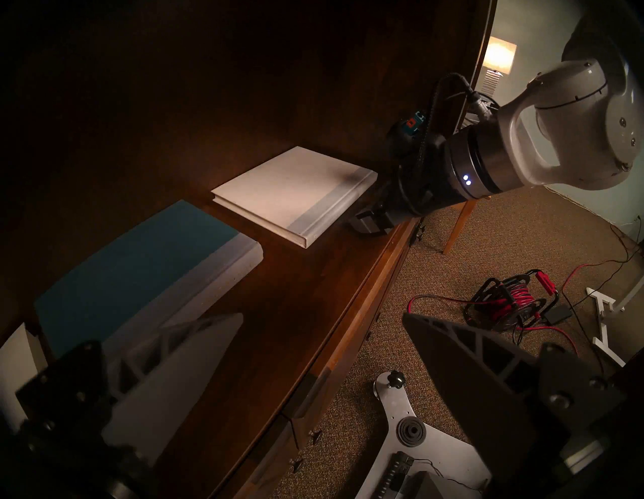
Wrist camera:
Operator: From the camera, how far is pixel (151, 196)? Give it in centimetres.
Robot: 30.2 cm
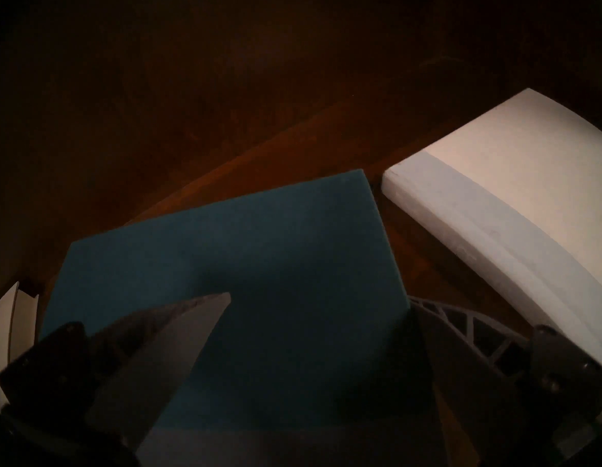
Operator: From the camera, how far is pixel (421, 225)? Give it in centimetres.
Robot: 15.1 cm
